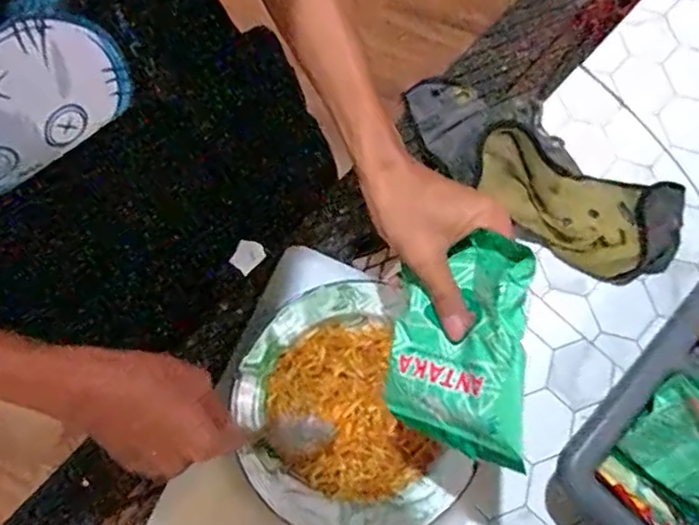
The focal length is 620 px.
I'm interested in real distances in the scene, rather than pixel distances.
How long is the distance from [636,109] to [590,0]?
147 millimetres

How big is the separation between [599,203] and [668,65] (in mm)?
199

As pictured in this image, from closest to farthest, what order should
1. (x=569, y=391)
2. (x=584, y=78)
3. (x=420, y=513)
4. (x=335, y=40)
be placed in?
(x=335, y=40) < (x=420, y=513) < (x=569, y=391) < (x=584, y=78)

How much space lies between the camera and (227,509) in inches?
21.55

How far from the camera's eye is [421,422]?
1.356 ft

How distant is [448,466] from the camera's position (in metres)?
0.537

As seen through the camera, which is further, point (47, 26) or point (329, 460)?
point (329, 460)

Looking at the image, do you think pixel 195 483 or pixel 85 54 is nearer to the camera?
pixel 85 54

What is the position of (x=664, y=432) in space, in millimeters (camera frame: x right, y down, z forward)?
(262, 142, 507)

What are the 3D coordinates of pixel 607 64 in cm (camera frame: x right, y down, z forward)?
(27.4, -21.0, 65.5)

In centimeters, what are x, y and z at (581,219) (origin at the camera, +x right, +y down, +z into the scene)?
(21.4, -4.0, 56.7)

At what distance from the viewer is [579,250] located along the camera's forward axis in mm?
579

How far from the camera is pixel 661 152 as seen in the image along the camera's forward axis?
2.073ft

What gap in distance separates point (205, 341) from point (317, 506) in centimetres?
17.8

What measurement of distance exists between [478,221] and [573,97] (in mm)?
328

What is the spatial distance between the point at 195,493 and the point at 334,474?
12.9cm

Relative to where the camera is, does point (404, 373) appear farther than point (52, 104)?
Yes

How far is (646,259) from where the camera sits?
0.583m

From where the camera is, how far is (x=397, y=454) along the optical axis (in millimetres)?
535

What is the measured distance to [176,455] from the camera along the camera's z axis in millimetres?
408

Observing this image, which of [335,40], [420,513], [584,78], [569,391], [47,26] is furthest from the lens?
[584,78]

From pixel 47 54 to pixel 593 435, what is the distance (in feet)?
1.475

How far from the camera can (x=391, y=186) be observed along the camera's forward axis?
399 mm
